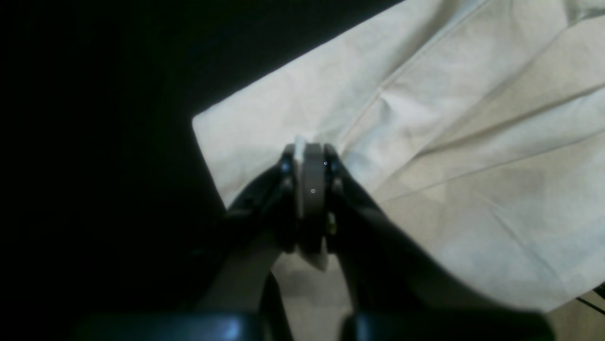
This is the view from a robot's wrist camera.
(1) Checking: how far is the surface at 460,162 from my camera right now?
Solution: Maybe 15 cm.
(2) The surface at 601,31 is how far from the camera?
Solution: Somewhere near 13 cm.
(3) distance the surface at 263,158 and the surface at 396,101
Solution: Approximately 9 cm.
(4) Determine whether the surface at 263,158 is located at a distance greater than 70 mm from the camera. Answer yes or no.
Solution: yes
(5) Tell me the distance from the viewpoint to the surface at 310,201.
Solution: Approximately 10 cm.
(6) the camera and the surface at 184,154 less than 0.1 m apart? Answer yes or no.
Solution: no
